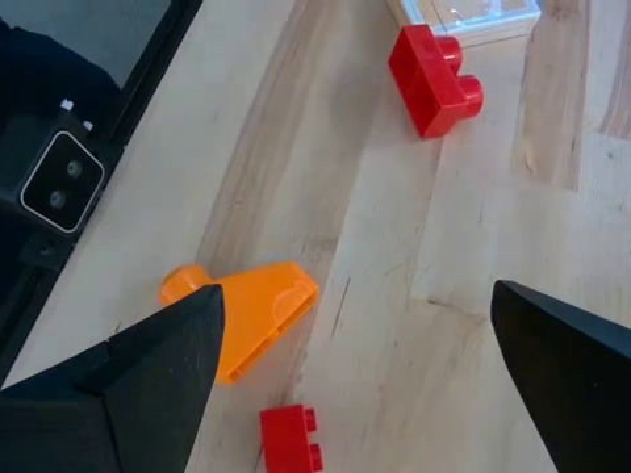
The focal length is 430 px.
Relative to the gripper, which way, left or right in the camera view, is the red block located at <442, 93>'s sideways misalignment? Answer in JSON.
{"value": "right"}
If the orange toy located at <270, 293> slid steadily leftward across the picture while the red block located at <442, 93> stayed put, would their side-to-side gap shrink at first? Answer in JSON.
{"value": "no"}
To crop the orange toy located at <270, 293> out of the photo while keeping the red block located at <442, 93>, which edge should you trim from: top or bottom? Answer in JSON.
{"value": "bottom"}
